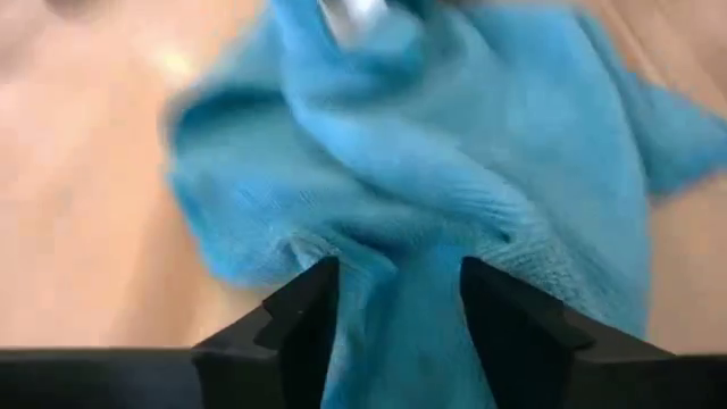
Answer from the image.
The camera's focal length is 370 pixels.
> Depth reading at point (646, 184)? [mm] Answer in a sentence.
The camera sees point (646, 184) at a depth of 146 millimeters.
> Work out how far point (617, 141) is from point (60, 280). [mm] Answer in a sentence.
Point (617, 141) and point (60, 280) are 240 millimeters apart.
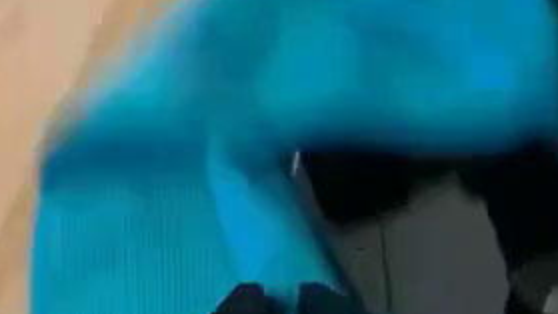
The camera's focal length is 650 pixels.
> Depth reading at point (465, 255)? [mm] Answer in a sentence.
The camera sees point (465, 255) at a depth of 186 millimeters.
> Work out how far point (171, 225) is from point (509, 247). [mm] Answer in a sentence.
Point (171, 225) and point (509, 247) are 97 millimeters apart.
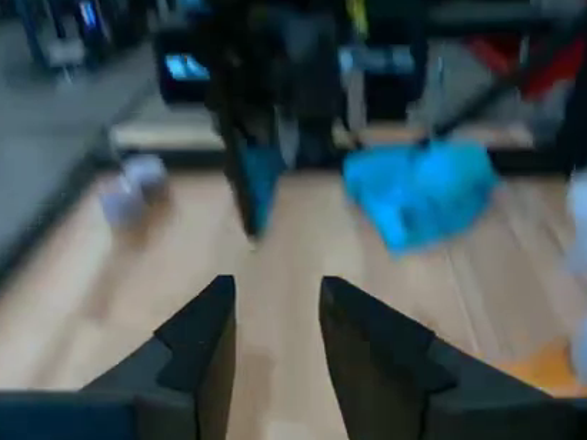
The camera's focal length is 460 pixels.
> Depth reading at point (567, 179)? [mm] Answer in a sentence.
The camera sees point (567, 179) at a depth of 719 millimeters.
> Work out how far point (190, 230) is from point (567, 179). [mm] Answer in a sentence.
Point (190, 230) and point (567, 179) are 550 millimeters apart.
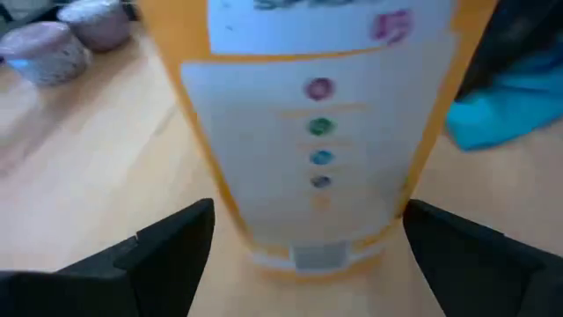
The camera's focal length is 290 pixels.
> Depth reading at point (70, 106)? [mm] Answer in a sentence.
The camera sees point (70, 106) at a depth of 255 millimeters.
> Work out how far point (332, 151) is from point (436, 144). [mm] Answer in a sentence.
Point (332, 151) and point (436, 144) are 145 millimeters apart.
